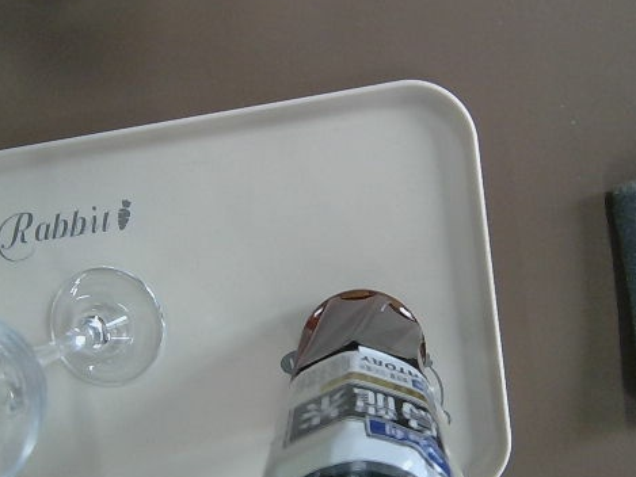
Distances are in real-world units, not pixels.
[request] Distance of the spot at pixel column 399, row 184 relative to the spot at pixel column 572, row 455? No need to be exact.
[reply] Around 7 inches.
[request] Determine the distance from the spot at pixel column 84, row 184 to the spot at pixel column 151, row 338. No need to be exact.
[reply] I get 4 inches.
[request] What depth would a depth sensor at the camera report for the spot at pixel column 610, row 266? No need to be exact.
[reply] I'd say 13 inches.
[request] Need depth of the spot at pixel column 399, row 184 from the camera. No need to be exact.
[reply] The spot at pixel column 399, row 184 sits about 13 inches away.
[request] Tell me if the spot at pixel column 448, row 469 is nearer to the camera than 3.3 inches.
[reply] Nope.
